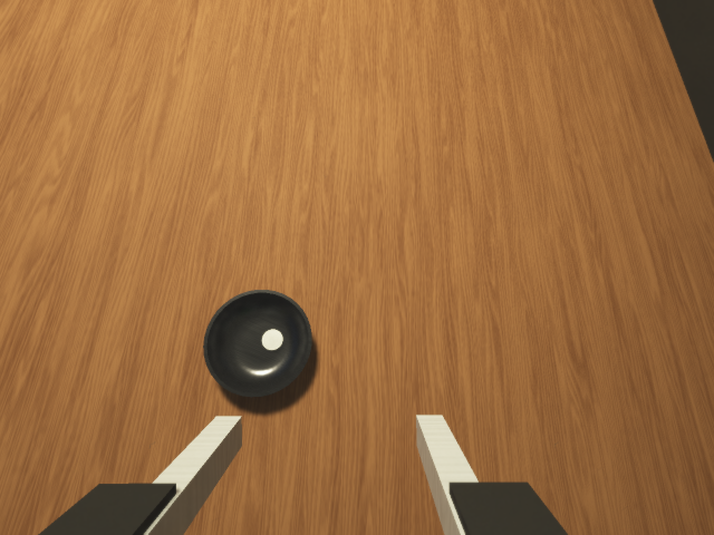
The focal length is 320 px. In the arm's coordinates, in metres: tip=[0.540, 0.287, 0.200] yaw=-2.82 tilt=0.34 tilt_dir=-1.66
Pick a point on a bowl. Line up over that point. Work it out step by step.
Bowl: at (244, 346)
Spot straight below the gripper: (320, 395)
Gap right in the picture ≈ -0.071 m
Gap up in the picture ≈ 0.044 m
Picture right, in the arm's axes = (cos(yaw), sin(yaw)) = (cos(-2.82), sin(-2.82)) = (-0.949, -0.316)
Picture up, in the arm's axes = (-sin(yaw), cos(yaw)) = (0.316, -0.949)
Move = gap right · picture right + gap up · picture up = -0.071 · (-0.949, -0.316) + 0.044 · (0.316, -0.949) = (0.081, -0.019) m
Target = tip + move = (0.540, 0.287) + (0.081, -0.019) = (0.621, 0.268) m
Length of the move = √(0.081² + (-0.019)²) = 0.083 m
Already lined up (within 0.02 m)? 0.083 ≥ 0.02, so no
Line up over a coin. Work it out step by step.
Coin: at (272, 339)
Spot straight below the gripper: (320, 395)
Gap right in the picture ≈ -0.046 m
Gap up in the picture ≈ 0.050 m
Picture right, in the arm's axes = (cos(yaw), sin(yaw)) = (cos(-2.82), sin(-2.82)) = (-0.949, -0.316)
Picture up, in the arm's axes = (-sin(yaw), cos(yaw)) = (0.316, -0.949)
Move = gap right · picture right + gap up · picture up = -0.046 · (-0.949, -0.316) + 0.050 · (0.316, -0.949) = (0.059, -0.033) m
Target = tip + move = (0.540, 0.287) + (0.059, -0.033) = (0.599, 0.254) m
Length of the move = √(0.059² + (-0.033)²) = 0.068 m
Already lined up (within 0.02 m)? 0.068 ≥ 0.02, so no
